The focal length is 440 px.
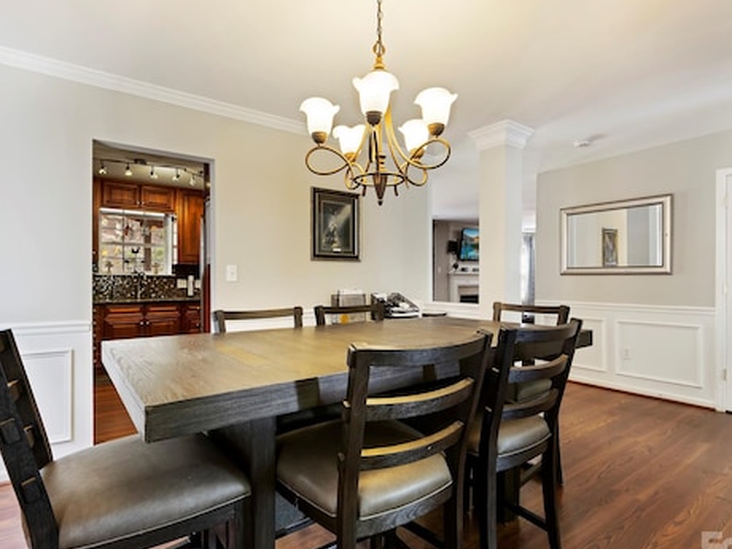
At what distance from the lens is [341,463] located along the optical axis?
3.37ft

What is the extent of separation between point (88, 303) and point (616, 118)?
3879mm

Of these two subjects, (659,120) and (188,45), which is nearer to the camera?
(188,45)

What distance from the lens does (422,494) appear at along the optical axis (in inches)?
46.0

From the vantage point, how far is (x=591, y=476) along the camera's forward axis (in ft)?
8.02

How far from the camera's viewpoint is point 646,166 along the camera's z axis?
13.5 ft

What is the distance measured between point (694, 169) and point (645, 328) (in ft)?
4.74

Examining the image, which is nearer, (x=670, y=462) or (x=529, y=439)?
(x=529, y=439)

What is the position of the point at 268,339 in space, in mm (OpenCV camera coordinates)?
(-421, 281, 1858)

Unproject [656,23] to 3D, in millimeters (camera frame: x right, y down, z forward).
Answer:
(1374, -1190, 2152)

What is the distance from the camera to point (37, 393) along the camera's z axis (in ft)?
8.03

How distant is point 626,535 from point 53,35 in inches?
141

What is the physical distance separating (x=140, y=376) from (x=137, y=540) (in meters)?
0.39

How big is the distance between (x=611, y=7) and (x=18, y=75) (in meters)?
3.05

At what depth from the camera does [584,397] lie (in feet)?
13.4

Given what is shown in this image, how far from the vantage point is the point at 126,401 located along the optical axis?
1110mm

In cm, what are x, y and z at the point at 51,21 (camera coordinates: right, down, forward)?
(-150, -120, 209)

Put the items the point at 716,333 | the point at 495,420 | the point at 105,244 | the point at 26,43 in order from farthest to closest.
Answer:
the point at 105,244 → the point at 716,333 → the point at 26,43 → the point at 495,420

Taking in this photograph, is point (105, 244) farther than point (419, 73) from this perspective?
Yes

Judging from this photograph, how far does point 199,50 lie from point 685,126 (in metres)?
3.63

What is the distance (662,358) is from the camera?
401 centimetres

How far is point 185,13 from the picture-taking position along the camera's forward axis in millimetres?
2031

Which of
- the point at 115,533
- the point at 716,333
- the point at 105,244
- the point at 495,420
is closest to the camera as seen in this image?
the point at 115,533
